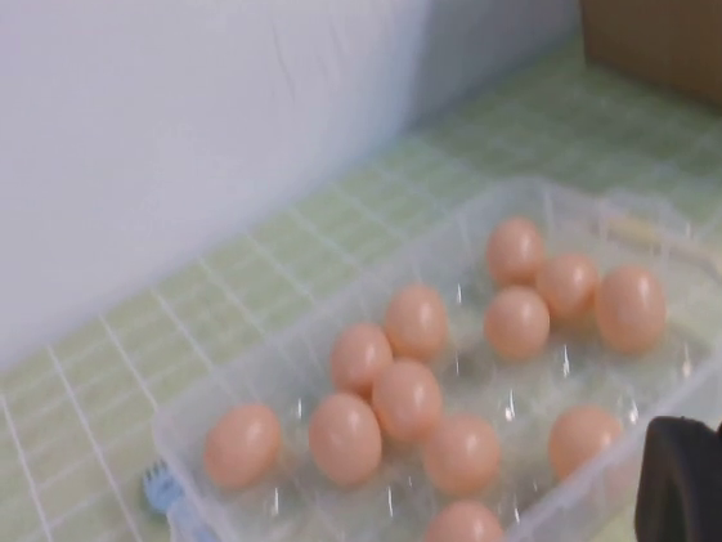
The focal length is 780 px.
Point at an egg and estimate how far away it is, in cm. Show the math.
Pixel: (241, 447)
Opposite edges: (211, 478), (275, 414)
Size in the image = sqrt((275 - 211)^2 + (478 - 414)^2) = 91 px
True size ≈ 5.4 cm
Distance from the camera = focal length * true size / size in the image = 780 * 5.4 / 91 = 46.3 cm
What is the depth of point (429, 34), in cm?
78.9
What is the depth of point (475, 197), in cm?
70.2
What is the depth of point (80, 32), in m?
0.593
